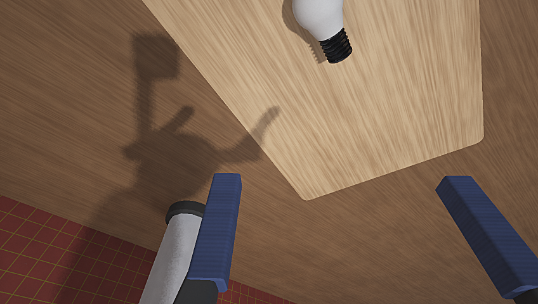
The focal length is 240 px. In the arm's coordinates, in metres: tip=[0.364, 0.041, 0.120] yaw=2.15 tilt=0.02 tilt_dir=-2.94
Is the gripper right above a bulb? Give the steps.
Bulb: pixel (325, 26)
Spot straight below the gripper: (299, 35)
Offset right in the image ≈ 0.018 m
Offset up in the image ≈ 0.017 m
Image right, in the arm's axes = (cos(yaw), sin(yaw)) = (cos(2.15), sin(2.15)) = (-0.547, 0.837)
Image up, in the arm's axes = (-sin(yaw), cos(yaw)) = (-0.837, -0.547)
Move = offset right × image right + offset up × image up = 0.018 × (-0.547, 0.837) + 0.017 × (-0.837, -0.547) = (-0.024, 0.006) m
New position = tip + move = (0.364, 0.041) + (-0.024, 0.006) = (0.340, 0.047) m
Distance to move = √((-0.024)² + 0.006²) = 0.025 m
Lined up (within 0.02 m)? 0.025 ≥ 0.02, so no
